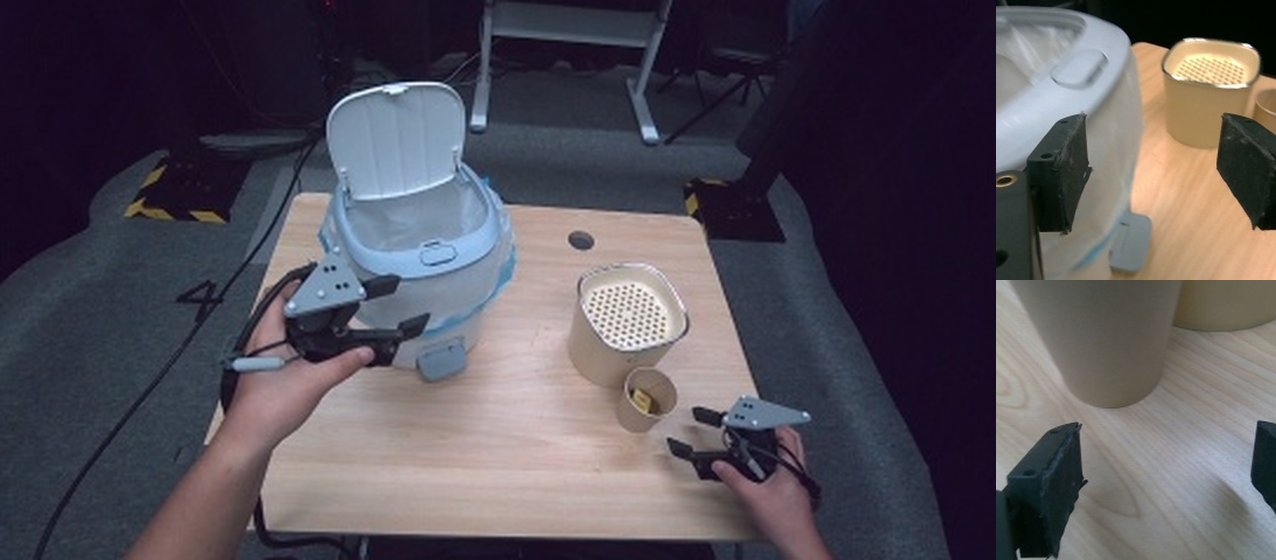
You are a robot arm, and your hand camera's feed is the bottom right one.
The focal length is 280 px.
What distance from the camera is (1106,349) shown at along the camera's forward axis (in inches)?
3.96

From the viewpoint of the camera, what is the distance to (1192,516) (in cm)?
10.9

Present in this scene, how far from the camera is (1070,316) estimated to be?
8.7cm

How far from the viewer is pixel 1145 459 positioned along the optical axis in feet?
0.401

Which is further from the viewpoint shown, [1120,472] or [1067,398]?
[1067,398]

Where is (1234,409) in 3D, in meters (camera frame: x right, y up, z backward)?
(0.049, 0.005, -0.135)

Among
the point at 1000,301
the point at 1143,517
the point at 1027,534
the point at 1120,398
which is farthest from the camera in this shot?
the point at 1000,301

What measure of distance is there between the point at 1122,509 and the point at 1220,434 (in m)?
0.056

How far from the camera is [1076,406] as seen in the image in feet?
0.451

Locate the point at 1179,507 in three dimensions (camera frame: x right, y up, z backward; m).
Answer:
(0.018, -0.035, -0.111)

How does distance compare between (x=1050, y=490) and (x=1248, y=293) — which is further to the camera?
(x=1248, y=293)

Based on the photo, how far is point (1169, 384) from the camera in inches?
5.65

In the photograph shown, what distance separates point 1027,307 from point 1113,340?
31 mm

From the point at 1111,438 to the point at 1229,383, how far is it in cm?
6.8

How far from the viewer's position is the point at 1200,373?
14.7 cm

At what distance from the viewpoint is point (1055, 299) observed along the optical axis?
8.2 centimetres

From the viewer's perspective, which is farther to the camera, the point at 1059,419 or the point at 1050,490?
the point at 1059,419

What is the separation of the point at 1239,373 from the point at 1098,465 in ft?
0.290

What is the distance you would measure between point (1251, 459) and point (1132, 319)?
0.078m

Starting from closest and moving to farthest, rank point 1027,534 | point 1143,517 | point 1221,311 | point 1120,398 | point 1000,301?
point 1027,534
point 1143,517
point 1120,398
point 1221,311
point 1000,301

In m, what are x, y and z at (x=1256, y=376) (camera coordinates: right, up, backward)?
(0.064, 0.023, -0.146)

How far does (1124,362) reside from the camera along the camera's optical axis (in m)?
0.109

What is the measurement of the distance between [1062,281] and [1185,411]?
0.266 ft
